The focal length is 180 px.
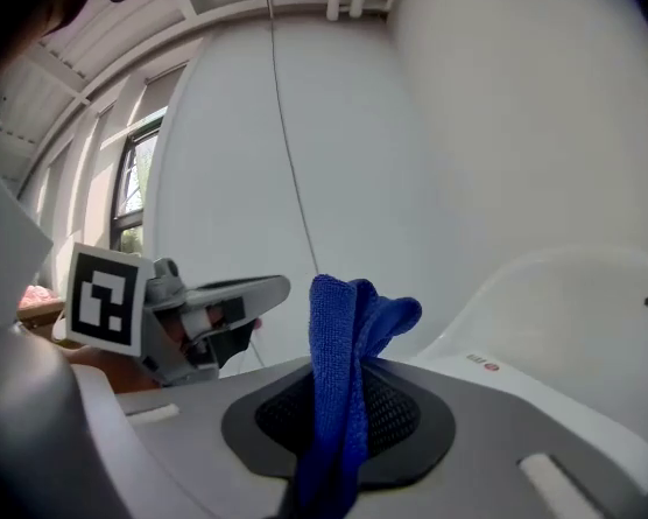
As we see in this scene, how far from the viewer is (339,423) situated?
70 millimetres

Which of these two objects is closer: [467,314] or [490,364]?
[490,364]

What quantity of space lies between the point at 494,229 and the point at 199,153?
4.446 feet

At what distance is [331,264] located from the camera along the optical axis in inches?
29.23

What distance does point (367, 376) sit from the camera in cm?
7.9

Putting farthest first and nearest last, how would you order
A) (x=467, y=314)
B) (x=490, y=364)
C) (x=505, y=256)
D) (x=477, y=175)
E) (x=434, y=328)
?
(x=434, y=328), (x=477, y=175), (x=505, y=256), (x=467, y=314), (x=490, y=364)

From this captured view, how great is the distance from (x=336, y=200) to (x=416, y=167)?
0.459 metres

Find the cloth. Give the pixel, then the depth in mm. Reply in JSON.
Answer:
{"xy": [346, 373], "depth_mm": 79}

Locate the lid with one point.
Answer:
(575, 314)

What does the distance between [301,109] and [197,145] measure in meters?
0.555

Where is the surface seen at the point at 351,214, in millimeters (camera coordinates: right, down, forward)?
(117, -199, 748)

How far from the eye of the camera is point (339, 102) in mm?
752

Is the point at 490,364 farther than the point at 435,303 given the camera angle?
No

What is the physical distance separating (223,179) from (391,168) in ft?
2.582

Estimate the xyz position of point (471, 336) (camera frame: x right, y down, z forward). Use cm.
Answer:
(26.5, 14.1, 24.0)

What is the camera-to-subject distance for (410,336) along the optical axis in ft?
2.417

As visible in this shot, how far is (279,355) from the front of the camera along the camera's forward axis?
2.403 feet

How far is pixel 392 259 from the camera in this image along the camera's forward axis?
0.747m

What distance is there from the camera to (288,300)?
74.5 centimetres
